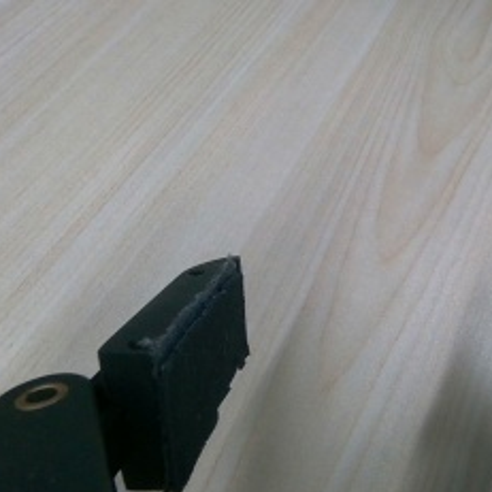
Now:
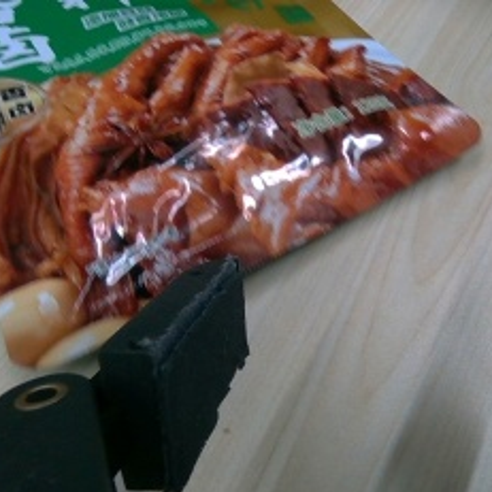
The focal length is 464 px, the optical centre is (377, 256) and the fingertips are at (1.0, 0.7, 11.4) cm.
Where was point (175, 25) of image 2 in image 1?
out of view
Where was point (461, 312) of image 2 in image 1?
[431, 291]
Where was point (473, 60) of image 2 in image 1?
[446, 14]
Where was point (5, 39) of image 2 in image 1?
out of view
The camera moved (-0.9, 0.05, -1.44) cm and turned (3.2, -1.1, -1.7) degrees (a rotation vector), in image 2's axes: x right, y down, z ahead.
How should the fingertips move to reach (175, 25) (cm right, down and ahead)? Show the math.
In image 1: out of view, so can't triangulate
Depth by eye ≈ 17.8 cm
Right of the camera = (x - centre x) * depth / focal length = (175 - 377) * 17.8 / 464 = -7.7 cm
Down from the camera = (y - centre y) * depth / focal length = (25 - 256) * 17.8 / 464 = -8.9 cm
From the fingertips = (right, down, depth) - fingertips = (-7.7, -8.9, 17.8) - (1.0, 0.7, 11.4) = (-8.7, -9.6, 6.4) cm
Between the fingers? no
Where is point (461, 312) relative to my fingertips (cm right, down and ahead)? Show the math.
In image 1: (431, 291)
Lens distortion: small
Without the rotation = (431, 291) rotated by (-3.2, 1.1, 1.7) degrees = (439, 319)
Disparity in x = 439 - 461 = -22 px
Pixels from centre = 439 - 377 = 62 px
Depth = (focal length * move right - pixels from centre * move ahead) / disparity = (464 * (-0.9) - 62 * (-1.44)) / (-22) = (-417.6 - (-89.28)) / (-22) = -328.32 / (-22) = 14.9 cm
Right of the camera = (x - centre x) * depth / focal length = (461 - 377) * 14.9 / 464 = 2.7 cm
Down from the camera = (y - centre y) * depth / focal length = (312 - 256) * 14.9 / 464 = 1.8 cm
From the fingertips = (right, down, depth) - fingertips = (2.7, 1.8, 14.9) - (1.0, 0.7, 11.4) = (1.7, 1.1, 3.5) cm
Between the fingers? no
